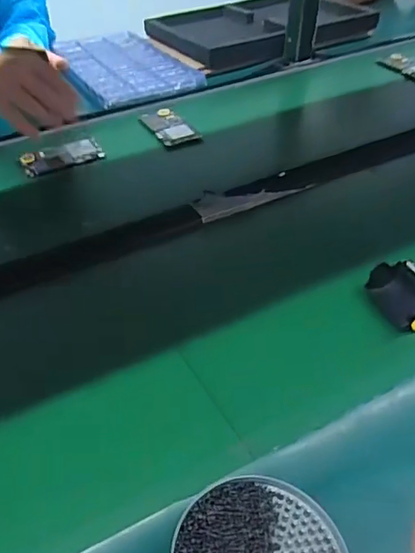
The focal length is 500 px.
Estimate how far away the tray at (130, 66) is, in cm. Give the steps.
Edges: (55, 45), (205, 84)
Physical size: about 31.8 cm
Size in the image = sqrt((205 - 55)^2 + (84 - 45)^2) = 155 px
Distance = focal length * physical size / size in the image = 500 * 31.8 / 155 = 102.6 cm
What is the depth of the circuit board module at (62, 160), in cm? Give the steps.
Edges: (22, 167), (100, 146)
Physical size: about 12.4 cm
Size in the image = sqrt((100 - 22)^2 + (167 - 146)^2) = 81 px
Distance = focal length * physical size / size in the image = 500 * 12.4 / 81 = 76.5 cm
